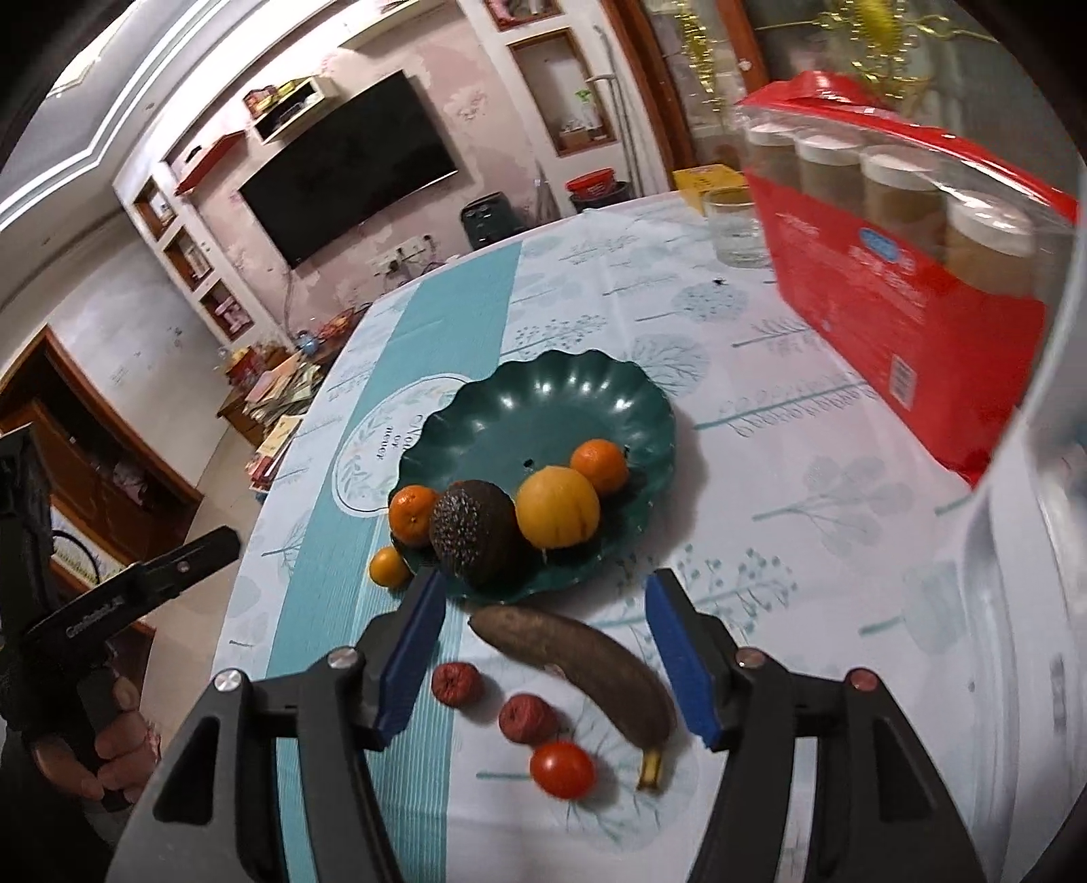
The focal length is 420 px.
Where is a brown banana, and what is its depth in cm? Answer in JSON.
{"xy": [628, 691], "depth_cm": 18.3}
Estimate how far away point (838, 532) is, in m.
0.212
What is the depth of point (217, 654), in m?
0.344
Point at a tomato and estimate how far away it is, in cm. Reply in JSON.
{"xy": [560, 767], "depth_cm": 17.0}
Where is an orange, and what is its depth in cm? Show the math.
Location: (602, 461)
Opposite edges: (582, 444), (623, 485)
Apparent size = sqrt((623 - 582)^2 + (485 - 444)^2) = 58 px
True size: about 3.9 cm
Distance from the camera = focal length * true size / apparent size = 420 * 3.9 / 58 = 28.2 cm
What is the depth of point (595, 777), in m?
0.168
